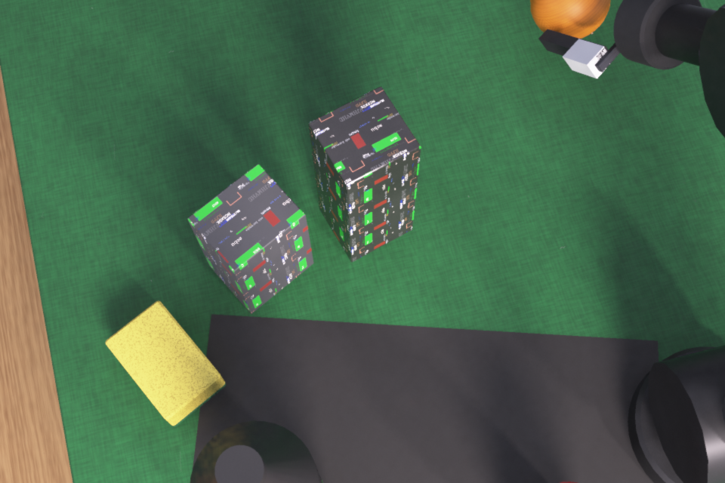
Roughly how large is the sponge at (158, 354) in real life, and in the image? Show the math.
Physical span ≈ 10.2 cm
Endpoints: (131, 320), (200, 406)
Apparent span = sqrt((200 - 131)^2 + (406 - 320)^2) = 110 px
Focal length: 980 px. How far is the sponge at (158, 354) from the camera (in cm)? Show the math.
Depth = focal length * physical span / apparent span = 980 * 10.2 / 110 = 90.9 cm
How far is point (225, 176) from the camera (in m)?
1.007
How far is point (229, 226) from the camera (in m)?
0.848
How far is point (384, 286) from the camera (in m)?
0.964
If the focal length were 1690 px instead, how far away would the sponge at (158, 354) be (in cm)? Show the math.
Depth = focal length * physical span / apparent span = 1690 * 10.2 / 110 = 156.7 cm
